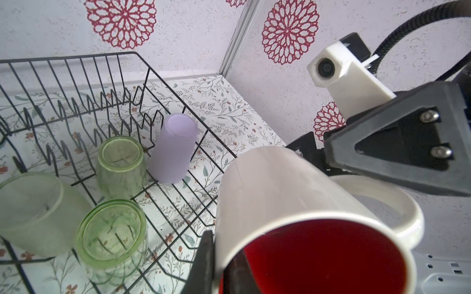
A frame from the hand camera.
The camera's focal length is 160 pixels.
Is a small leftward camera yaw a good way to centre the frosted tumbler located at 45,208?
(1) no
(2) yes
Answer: 2
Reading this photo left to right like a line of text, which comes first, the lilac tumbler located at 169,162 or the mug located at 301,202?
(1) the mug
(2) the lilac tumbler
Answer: 2
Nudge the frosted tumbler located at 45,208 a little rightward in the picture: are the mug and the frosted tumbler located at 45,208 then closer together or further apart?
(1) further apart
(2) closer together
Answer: 2
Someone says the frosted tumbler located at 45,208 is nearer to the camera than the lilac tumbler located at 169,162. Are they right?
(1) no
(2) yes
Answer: 2
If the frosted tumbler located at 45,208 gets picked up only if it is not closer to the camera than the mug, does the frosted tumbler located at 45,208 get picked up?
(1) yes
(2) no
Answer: 1
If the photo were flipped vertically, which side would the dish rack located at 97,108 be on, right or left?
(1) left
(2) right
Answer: 1
